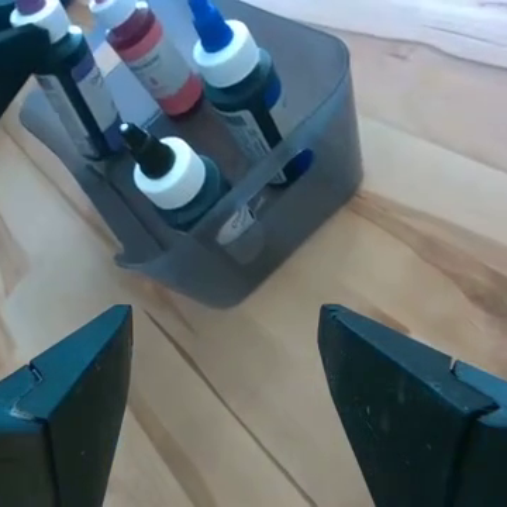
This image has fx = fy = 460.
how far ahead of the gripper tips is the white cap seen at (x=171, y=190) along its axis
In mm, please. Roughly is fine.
Roughly 86 millimetres.
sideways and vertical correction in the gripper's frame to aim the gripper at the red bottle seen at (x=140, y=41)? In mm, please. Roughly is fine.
42 millimetres left / 77 millimetres up.
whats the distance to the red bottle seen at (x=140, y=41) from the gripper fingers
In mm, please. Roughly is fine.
Roughly 218 millimetres.
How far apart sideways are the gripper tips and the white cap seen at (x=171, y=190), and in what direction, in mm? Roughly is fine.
20 millimetres left.
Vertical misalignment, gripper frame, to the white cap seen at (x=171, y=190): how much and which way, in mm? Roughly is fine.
14 millimetres up.
